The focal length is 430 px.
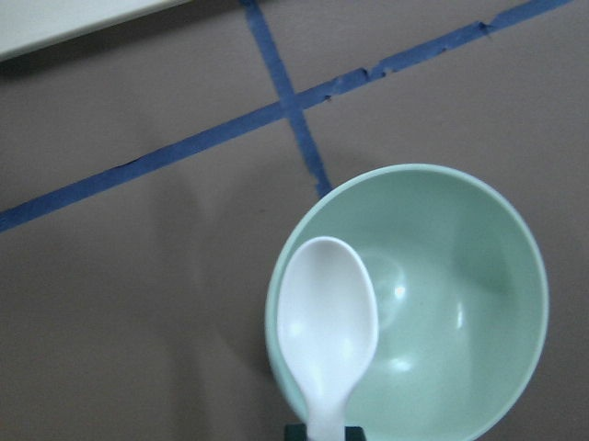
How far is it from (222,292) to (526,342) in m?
0.16

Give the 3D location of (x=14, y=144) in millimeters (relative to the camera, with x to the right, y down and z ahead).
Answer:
(-150, -42, 228)

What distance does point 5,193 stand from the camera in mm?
227

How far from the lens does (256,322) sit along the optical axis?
0.24 meters

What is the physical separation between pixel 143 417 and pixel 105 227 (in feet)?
0.35

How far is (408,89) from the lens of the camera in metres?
0.25

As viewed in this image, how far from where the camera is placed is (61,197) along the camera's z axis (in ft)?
0.76

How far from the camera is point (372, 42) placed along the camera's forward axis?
0.25 meters

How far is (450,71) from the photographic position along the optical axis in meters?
0.26

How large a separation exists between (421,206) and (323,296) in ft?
0.28

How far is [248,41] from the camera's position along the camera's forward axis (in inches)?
9.54

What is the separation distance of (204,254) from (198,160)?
2.07 inches

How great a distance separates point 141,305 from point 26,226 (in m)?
0.07

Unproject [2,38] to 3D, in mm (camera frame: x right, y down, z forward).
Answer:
(-153, -97, 222)

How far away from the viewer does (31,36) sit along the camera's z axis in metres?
0.22

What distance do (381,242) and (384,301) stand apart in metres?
0.03

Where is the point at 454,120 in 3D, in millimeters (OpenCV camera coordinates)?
(95, -61, 256)

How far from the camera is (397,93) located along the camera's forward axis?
0.25 metres

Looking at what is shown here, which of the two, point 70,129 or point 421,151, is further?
point 421,151

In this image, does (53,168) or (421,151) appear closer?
(53,168)

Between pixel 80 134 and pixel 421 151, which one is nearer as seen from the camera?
pixel 80 134
